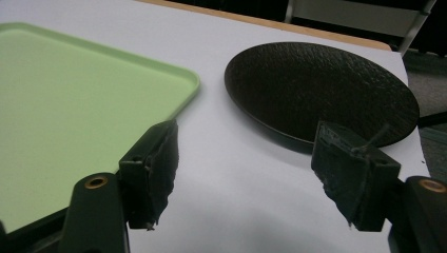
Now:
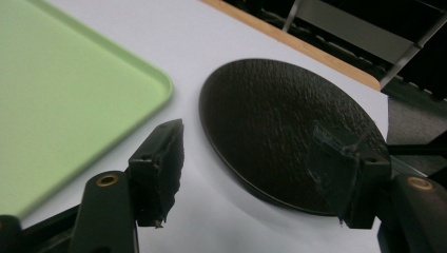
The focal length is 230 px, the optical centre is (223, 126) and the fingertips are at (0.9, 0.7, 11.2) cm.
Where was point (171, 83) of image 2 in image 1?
[197, 77]
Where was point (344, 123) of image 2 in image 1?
[361, 80]
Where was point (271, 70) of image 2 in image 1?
[281, 50]
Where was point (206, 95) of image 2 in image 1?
[229, 78]
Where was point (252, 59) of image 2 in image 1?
[262, 45]
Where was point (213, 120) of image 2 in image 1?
[241, 96]
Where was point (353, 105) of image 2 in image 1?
[367, 63]
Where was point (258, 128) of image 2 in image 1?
[282, 96]
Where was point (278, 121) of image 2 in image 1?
[299, 89]
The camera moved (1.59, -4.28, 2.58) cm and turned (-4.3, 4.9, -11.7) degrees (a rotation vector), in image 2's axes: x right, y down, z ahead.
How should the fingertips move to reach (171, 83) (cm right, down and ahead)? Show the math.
Match in image 1: (197, 77)
Lens distortion: small
With the camera's turn undone = (197, 77) rotated by (4.3, -4.9, 11.7) degrees = (189, 52)
Disparity in y = 52 - 83 = -31 px
Pixels from centre = 52 - 126 = -74 px
Depth = (focal length * move down - pixels from centre * move ahead) / disparity = (230 * (-4.28) - (-74) * 2.58) / (-31) = (-984.4 - (-190.92)) / (-31) = -793.48 / (-31) = 25.6 cm
Right of the camera = (x - centre x) * depth / focal length = (171 - 223) * 25.6 / 230 = -5.8 cm
Down from the camera = (y - centre y) * depth / focal length = (83 - 126) * 25.6 / 230 = -4.8 cm
From the fingertips = (right, down, depth) - fingertips = (-5.8, -4.8, 25.6) - (0.9, 0.7, 11.2) = (-6.7, -5.5, 14.4) cm
Between the fingers? no
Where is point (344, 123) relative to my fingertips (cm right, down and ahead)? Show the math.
Match in image 1: (361, 80)
Lens distortion: small
With the camera's turn undone = (361, 80) rotated by (4.3, -4.9, 11.7) degrees = (345, 91)
Disparity in y = 91 - 123 = -32 px
Pixels from centre = 91 - 126 = -35 px
Depth = (focal length * move down - pixels from centre * move ahead) / disparity = (230 * (-4.28) - (-35) * 2.58) / (-32) = (-984.4 - (-90.3)) / (-32) = -894.1 / (-32) = 27.9 cm
Right of the camera = (x - centre x) * depth / focal length = (344 - 223) * 27.9 / 230 = 14.7 cm
Down from the camera = (y - centre y) * depth / focal length = (123 - 126) * 27.9 / 230 = -0.4 cm
From the fingertips = (right, down, depth) - fingertips = (14.7, -0.4, 27.9) - (0.9, 0.7, 11.2) = (13.8, -1.1, 16.7) cm
Between the fingers? no
